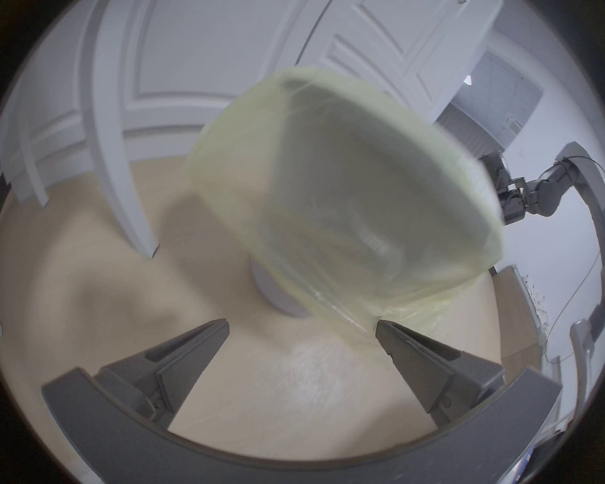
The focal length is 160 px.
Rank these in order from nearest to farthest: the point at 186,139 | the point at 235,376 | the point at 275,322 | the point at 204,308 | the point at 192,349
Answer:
the point at 192,349, the point at 235,376, the point at 204,308, the point at 275,322, the point at 186,139

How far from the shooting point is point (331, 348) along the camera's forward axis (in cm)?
22.2

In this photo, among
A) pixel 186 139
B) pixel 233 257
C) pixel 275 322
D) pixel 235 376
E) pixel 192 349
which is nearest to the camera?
pixel 192 349

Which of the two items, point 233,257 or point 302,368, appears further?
point 233,257

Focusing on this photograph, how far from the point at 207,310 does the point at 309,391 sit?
0.17 meters

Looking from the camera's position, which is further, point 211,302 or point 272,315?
point 272,315

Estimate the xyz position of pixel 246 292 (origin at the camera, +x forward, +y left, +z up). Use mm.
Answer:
(223, 81, -73)

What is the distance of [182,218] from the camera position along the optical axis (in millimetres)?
243

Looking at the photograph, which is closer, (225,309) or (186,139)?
(225,309)

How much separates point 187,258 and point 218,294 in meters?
0.07

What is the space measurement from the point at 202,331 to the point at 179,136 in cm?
43.9

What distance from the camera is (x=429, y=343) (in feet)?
0.18

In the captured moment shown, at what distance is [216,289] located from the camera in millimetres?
207

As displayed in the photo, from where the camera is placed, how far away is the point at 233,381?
0.488ft

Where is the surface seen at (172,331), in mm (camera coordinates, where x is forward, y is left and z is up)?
(151, 159, -109)

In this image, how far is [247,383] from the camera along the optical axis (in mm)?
154

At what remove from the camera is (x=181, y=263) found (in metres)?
0.20

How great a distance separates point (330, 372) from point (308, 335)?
67mm

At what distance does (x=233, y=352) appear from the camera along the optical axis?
0.559ft

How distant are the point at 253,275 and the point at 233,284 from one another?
34 mm

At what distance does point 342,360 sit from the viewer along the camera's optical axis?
0.709 feet

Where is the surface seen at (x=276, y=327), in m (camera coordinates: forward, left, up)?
(0.211, 0.037, -0.119)

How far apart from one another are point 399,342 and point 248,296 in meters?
0.20
